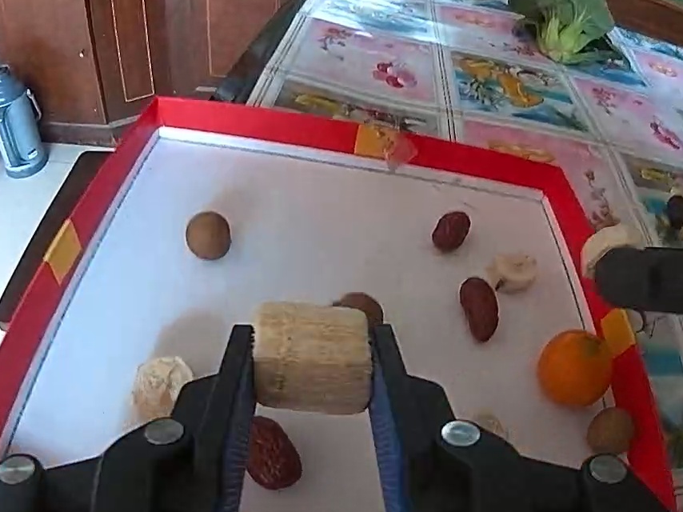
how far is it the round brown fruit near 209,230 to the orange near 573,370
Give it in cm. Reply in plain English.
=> Roughly 16.7 cm in a straight line.
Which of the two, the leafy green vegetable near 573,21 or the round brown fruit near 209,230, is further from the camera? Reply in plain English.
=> Probably the leafy green vegetable.
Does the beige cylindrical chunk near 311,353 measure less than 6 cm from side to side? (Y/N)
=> Y
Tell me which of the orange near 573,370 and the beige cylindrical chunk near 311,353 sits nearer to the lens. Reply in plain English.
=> I'd say the beige cylindrical chunk.
